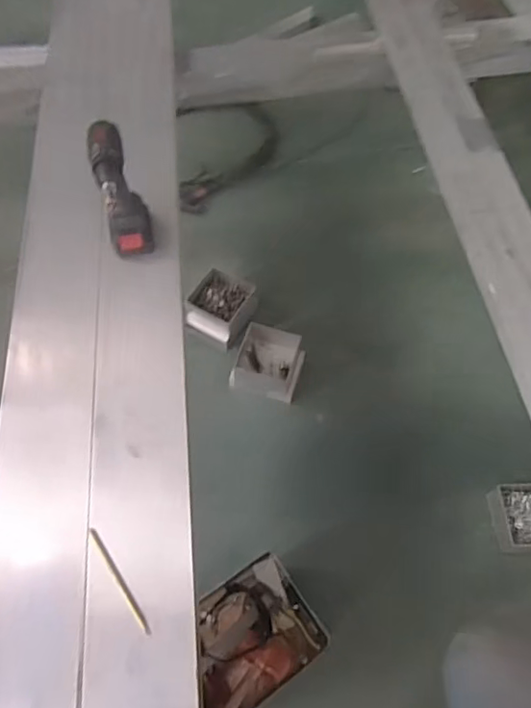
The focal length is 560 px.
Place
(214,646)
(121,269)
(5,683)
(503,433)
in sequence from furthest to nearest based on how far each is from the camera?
(503,433) > (214,646) > (121,269) > (5,683)

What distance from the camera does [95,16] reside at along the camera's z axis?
1377mm

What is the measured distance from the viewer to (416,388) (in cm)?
151.0

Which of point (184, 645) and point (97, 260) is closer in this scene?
point (184, 645)

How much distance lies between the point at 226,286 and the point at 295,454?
52.0 centimetres

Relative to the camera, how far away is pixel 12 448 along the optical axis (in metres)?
0.860

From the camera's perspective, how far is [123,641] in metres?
0.741

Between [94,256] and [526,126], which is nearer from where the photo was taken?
[94,256]

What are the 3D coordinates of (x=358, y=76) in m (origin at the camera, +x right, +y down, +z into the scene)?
(0.239, -0.712, 1.439)

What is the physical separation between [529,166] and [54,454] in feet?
6.370

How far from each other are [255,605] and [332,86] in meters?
1.286

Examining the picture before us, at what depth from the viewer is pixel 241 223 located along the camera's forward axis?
1.831 metres

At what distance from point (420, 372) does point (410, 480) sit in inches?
11.67

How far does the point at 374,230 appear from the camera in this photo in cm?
173.9

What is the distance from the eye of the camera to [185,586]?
77.5 centimetres

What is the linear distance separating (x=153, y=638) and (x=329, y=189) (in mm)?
1455

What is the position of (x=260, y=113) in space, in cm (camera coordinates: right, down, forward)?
(-1.8, -84.7, 197.5)

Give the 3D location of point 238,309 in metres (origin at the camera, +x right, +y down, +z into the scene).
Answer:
(-0.078, -0.127, 1.586)

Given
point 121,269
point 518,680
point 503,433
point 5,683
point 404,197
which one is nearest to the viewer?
point 518,680

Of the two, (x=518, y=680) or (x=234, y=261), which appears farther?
(x=234, y=261)

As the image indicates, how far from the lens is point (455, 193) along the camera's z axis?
3.772ft

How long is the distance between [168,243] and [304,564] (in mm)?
865

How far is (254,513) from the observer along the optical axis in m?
1.462
